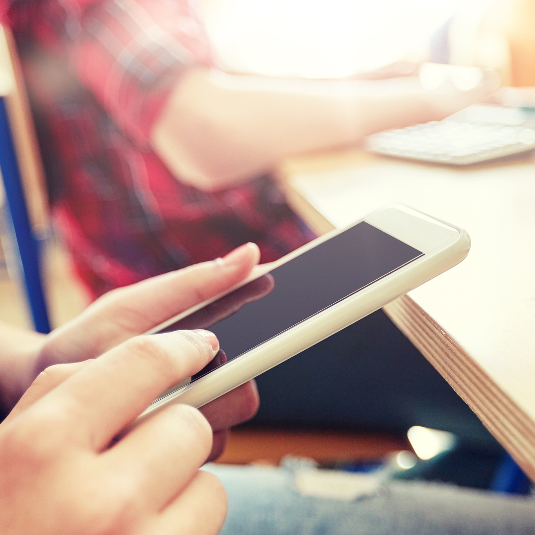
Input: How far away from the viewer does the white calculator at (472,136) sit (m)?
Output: 0.420 meters
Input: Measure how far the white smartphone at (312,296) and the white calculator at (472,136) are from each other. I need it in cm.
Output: 23.9 centimeters
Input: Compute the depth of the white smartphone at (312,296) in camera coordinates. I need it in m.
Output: 0.235 meters
